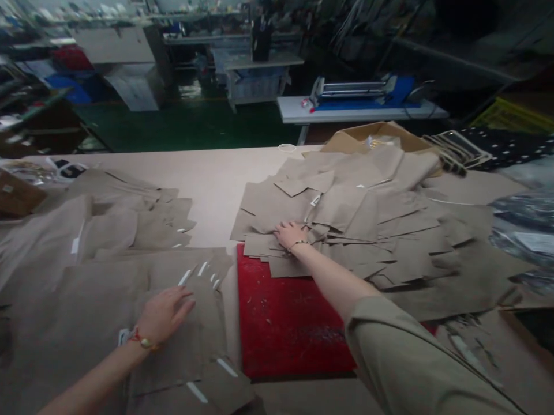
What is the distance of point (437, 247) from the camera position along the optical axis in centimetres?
61.3

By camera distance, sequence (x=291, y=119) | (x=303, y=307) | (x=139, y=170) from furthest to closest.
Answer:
1. (x=291, y=119)
2. (x=139, y=170)
3. (x=303, y=307)

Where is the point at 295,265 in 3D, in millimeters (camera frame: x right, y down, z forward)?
(49, 225, 553)

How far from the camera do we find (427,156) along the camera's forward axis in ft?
2.403

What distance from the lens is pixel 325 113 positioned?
4.837 feet

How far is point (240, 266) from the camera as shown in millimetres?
539

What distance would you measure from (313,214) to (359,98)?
1.456 m

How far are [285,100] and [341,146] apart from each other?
104.9 cm

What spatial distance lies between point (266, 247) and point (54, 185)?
3.246 feet

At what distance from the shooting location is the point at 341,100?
148.5 centimetres

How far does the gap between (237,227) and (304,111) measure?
1386mm

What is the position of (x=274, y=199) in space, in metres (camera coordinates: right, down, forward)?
(-0.014, -0.039, 0.725)

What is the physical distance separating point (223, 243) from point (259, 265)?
0.153 m

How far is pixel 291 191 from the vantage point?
29.04 inches

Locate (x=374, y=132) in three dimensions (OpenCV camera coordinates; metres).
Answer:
(0.436, -0.465, 0.946)

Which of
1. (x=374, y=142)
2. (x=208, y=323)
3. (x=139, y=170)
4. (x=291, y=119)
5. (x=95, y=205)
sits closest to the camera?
(x=208, y=323)

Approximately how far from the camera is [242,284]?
0.509m

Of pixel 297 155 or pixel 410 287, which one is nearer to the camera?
pixel 410 287

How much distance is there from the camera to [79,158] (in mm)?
784

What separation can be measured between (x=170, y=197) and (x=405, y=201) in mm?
844

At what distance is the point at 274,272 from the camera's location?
1.751ft

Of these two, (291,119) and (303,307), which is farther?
(291,119)
